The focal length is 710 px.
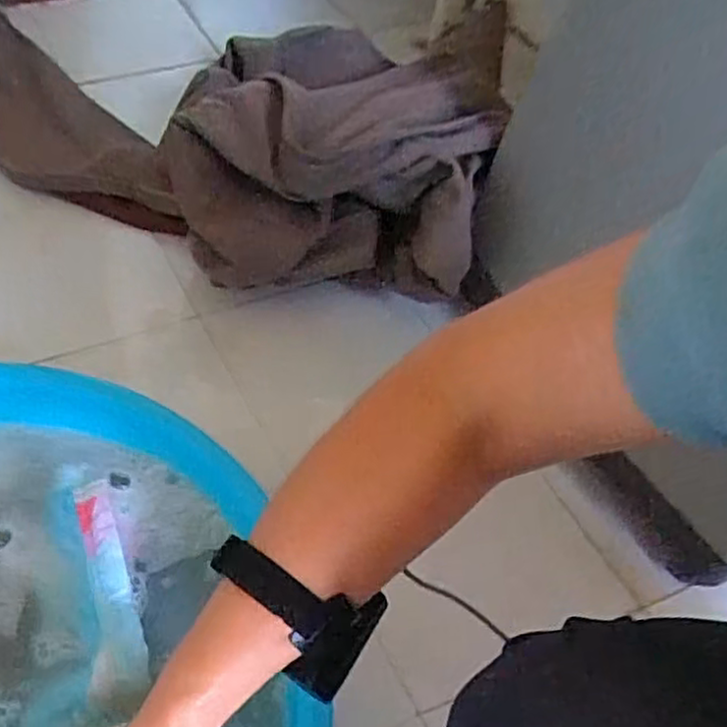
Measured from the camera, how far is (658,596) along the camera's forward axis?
858 mm

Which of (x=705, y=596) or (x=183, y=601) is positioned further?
(x=705, y=596)

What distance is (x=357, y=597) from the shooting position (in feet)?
1.163

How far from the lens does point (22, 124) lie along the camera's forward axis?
43.36 inches

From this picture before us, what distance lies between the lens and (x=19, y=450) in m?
0.654

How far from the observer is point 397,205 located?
947mm

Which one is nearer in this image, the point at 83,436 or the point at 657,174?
the point at 83,436

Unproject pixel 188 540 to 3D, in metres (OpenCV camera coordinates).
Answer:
(-0.162, 0.164, 0.621)

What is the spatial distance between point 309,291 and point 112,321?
1.052 feet

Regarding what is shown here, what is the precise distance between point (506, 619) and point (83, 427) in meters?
0.542

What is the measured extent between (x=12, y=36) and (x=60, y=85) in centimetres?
8.8

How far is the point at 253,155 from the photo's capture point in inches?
37.13

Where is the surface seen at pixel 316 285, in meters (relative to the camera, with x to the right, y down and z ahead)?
(-0.068, -0.097, 0.962)

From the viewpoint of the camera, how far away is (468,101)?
120.8 cm

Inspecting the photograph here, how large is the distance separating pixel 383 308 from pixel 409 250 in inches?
3.08

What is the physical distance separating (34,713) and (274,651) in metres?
0.316

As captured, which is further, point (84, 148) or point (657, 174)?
point (84, 148)

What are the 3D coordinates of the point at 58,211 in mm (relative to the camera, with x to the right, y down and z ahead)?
(-461, -227, 1049)

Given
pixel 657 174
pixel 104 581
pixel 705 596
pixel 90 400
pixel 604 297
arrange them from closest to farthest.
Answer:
pixel 604 297 < pixel 104 581 < pixel 90 400 < pixel 705 596 < pixel 657 174

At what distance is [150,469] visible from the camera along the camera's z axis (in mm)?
662

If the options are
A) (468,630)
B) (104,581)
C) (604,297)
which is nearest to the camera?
(604,297)

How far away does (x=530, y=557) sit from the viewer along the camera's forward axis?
2.829ft

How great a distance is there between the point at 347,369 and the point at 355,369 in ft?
0.038
